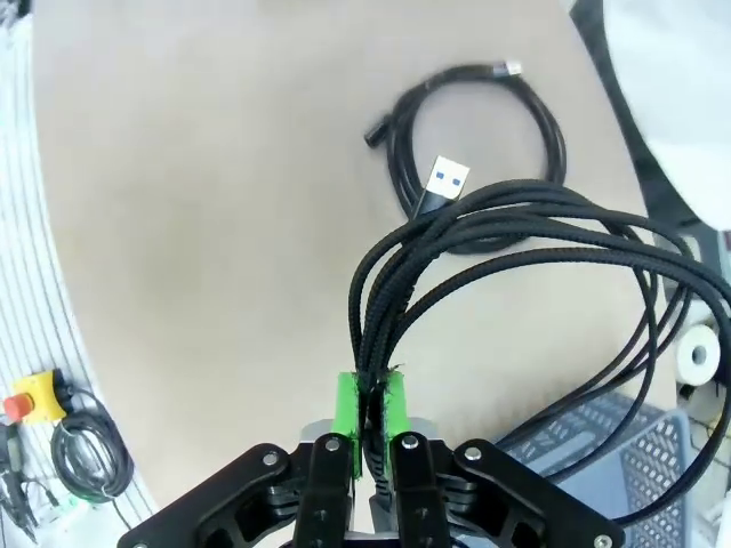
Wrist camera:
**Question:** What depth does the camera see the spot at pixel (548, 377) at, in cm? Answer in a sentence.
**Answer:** The spot at pixel (548, 377) has a depth from the camera of 36.2 centimetres.

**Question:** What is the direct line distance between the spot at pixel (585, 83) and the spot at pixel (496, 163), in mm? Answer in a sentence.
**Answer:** Measured point to point, the spot at pixel (585, 83) and the spot at pixel (496, 163) are 141 millimetres apart.

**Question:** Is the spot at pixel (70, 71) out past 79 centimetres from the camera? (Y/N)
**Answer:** N

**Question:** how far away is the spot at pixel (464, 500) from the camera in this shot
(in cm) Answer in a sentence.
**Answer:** The spot at pixel (464, 500) appears at a camera distance of 9.4 centimetres.

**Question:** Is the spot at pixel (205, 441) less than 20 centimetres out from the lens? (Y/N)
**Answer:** N

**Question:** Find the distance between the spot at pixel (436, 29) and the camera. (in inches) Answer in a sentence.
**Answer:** From where the picture was taken, the spot at pixel (436, 29) is about 13.3 inches away.

